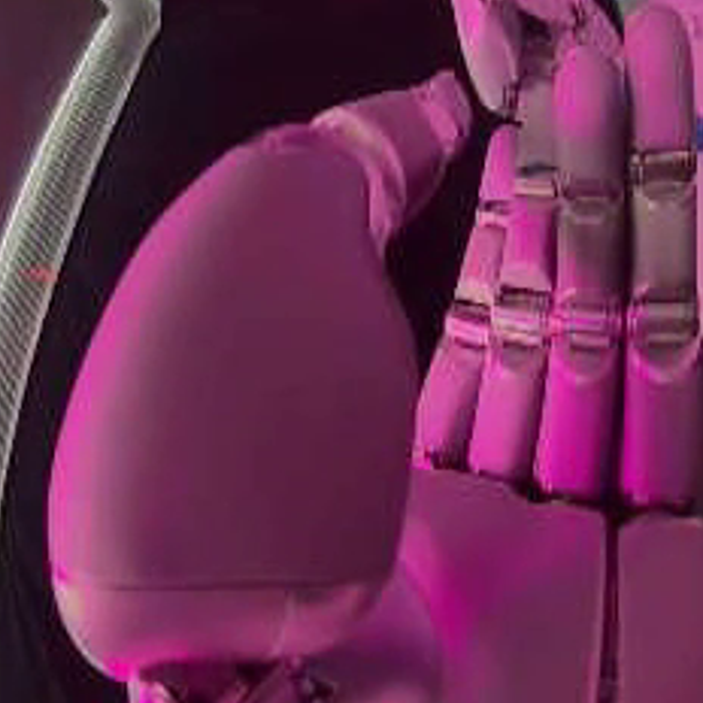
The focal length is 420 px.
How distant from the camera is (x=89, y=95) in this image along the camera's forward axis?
124.4 centimetres

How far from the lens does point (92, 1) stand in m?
1.278

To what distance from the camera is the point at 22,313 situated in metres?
1.109

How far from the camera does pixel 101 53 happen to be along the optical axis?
1.261 metres
